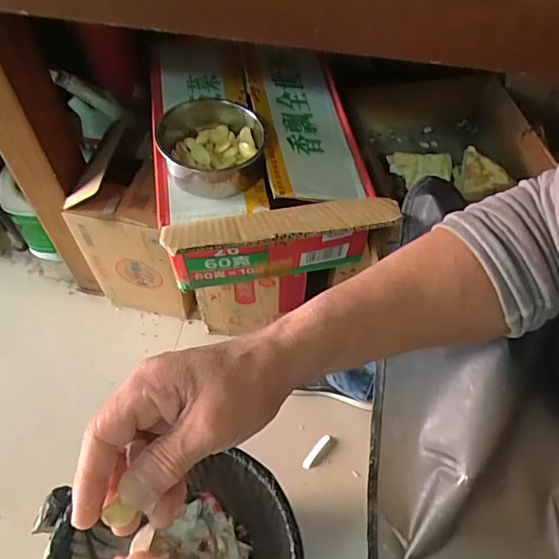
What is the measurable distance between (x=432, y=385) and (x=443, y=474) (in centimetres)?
7.5

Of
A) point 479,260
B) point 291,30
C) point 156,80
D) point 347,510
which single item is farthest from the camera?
point 347,510

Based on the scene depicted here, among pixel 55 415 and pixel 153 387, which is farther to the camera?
pixel 55 415

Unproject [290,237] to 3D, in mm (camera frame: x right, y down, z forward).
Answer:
(10, -38, 426)

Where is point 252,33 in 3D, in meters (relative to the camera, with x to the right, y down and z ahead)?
(-0.027, -0.246, 0.472)

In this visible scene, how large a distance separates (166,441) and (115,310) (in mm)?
731

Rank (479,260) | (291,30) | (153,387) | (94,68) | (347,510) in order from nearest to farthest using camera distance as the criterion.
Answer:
(153,387) < (479,260) < (291,30) < (347,510) < (94,68)

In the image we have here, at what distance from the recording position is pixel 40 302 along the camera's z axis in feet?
3.083

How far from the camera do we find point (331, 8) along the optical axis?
0.425 m

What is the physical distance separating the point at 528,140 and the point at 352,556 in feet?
2.216

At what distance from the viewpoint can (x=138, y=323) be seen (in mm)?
925

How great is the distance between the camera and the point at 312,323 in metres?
0.292

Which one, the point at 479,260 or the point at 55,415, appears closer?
the point at 479,260

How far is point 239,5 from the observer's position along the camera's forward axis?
1.497ft

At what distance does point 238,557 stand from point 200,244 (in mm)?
478

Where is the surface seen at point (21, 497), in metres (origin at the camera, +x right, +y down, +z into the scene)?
(-0.415, 0.350, 0.757)

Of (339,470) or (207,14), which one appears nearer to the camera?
(207,14)

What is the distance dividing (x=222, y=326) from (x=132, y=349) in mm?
177

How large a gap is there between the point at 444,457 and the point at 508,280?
17.6cm

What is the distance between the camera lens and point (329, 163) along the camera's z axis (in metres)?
0.581

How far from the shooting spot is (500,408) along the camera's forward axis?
15.20 inches

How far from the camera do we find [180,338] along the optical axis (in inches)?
36.46

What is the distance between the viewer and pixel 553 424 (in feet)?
1.413
